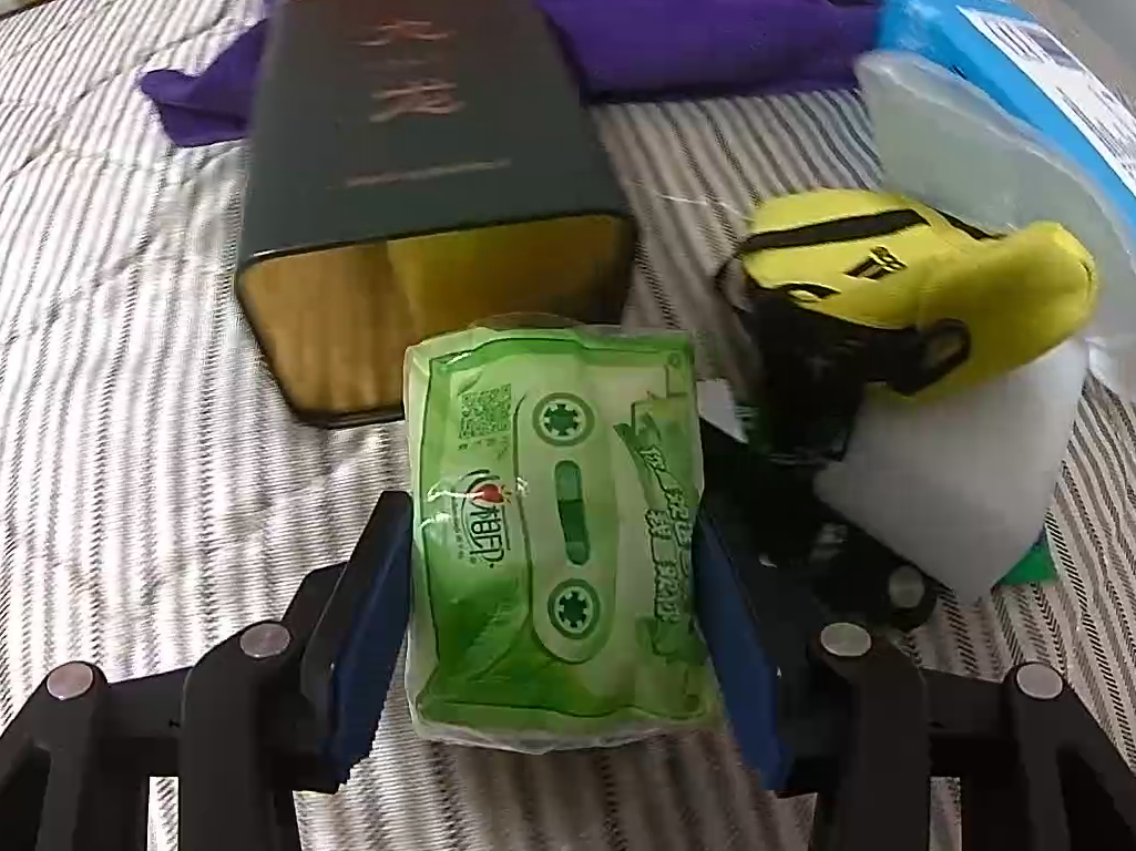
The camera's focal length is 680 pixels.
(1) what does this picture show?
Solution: a robot-style gripper around a green cassette-print packet, with a dark box and other items lying on striped fabric.
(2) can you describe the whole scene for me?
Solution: a black gripper with blue pads has its jaws around a green packet with a cassette tape design, above a striped fabric surface. behind it is a dark box with red characters and a gold-coloured end, with purple cloth further back. to the right there's a yellow and black item, some whitish translucent material and a blue package with a white label.
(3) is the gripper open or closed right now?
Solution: it's partly open, with its jaws on either side of a green packet.
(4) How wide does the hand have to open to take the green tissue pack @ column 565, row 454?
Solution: around 0.047 m
